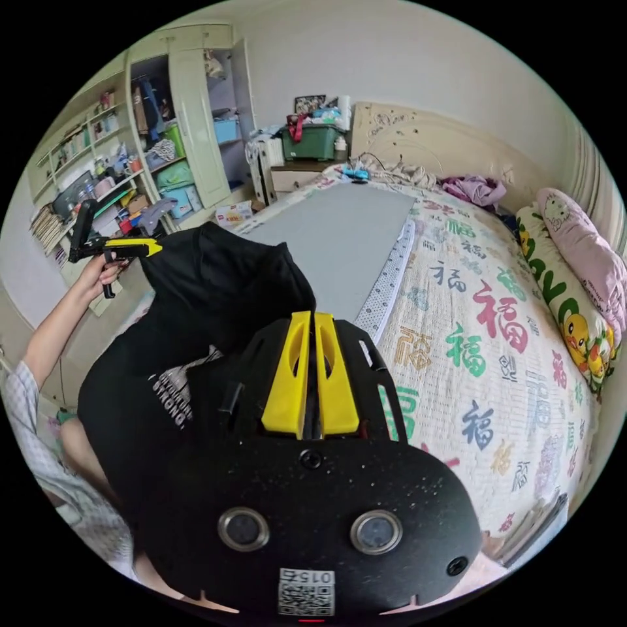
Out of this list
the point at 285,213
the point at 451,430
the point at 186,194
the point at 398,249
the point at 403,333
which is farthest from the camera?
the point at 186,194

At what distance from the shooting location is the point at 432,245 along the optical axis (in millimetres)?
769

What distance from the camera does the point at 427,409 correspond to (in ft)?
1.207

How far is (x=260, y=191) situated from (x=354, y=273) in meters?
2.575

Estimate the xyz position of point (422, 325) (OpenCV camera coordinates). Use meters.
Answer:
(0.341, 0.023, 0.509)

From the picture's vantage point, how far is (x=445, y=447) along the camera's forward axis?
0.995 feet

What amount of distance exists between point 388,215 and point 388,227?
0.181 m

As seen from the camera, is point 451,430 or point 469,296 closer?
point 451,430

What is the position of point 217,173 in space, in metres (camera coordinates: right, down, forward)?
(-1.606, -2.449, 2.281)

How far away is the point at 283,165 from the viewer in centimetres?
187.9

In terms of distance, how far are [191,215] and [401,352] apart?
3.439 m

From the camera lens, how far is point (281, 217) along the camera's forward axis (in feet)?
3.163

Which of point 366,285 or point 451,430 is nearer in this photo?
point 451,430

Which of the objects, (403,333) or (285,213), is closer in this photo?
(403,333)

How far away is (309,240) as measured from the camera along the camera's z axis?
0.789m

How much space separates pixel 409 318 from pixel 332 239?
0.487 meters

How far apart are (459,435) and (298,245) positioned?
87.4 centimetres

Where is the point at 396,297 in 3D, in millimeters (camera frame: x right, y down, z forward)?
(278, -68, 569)

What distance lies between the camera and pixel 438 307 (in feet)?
1.786

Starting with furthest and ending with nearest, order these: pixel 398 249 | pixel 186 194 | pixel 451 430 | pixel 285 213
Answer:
1. pixel 186 194
2. pixel 285 213
3. pixel 398 249
4. pixel 451 430

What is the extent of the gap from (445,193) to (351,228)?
5.102 feet

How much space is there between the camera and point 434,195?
1.267 metres

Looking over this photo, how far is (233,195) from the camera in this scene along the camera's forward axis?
2.801m
